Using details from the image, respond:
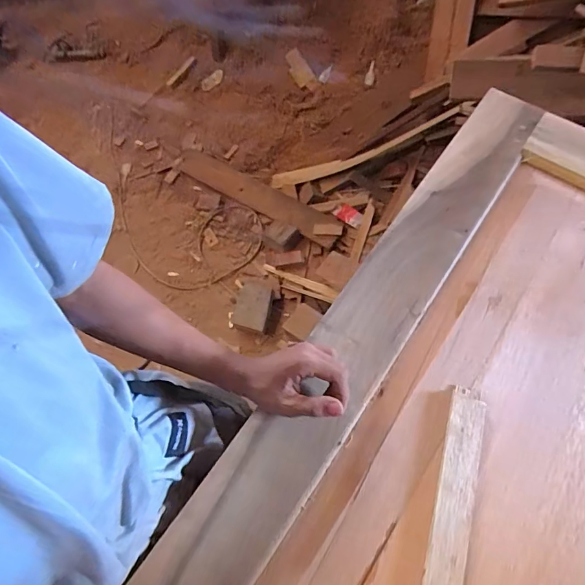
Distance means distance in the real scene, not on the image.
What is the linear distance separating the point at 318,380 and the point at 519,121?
527 mm

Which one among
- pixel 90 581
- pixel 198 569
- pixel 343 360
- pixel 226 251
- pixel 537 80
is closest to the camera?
pixel 90 581

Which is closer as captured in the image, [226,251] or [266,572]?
[266,572]

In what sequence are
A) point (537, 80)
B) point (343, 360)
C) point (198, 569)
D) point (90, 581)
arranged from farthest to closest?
point (537, 80)
point (343, 360)
point (198, 569)
point (90, 581)

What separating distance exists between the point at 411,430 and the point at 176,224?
1.509 m

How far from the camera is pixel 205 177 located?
1.912 m

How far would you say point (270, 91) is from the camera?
80.32 inches

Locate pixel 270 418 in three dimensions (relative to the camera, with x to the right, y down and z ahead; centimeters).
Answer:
(-2.5, 14.0, 48.8)

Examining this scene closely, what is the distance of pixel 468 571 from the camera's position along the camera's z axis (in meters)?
0.449

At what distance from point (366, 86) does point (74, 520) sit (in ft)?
6.098

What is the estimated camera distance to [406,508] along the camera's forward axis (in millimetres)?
456

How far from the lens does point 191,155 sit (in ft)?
6.450

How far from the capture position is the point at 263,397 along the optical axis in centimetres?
46.0

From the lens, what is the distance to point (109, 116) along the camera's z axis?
2.176 metres

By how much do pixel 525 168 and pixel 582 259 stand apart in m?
0.163

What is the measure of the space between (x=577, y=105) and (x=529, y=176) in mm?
533

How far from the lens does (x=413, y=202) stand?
619 mm

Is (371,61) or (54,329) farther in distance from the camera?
(371,61)

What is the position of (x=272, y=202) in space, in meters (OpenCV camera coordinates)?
(-0.081, -0.371, 1.799)

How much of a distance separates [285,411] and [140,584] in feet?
0.703

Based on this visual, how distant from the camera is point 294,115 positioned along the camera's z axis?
2.001 m

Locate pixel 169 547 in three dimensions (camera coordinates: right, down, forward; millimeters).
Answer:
(-124, 256, 440)
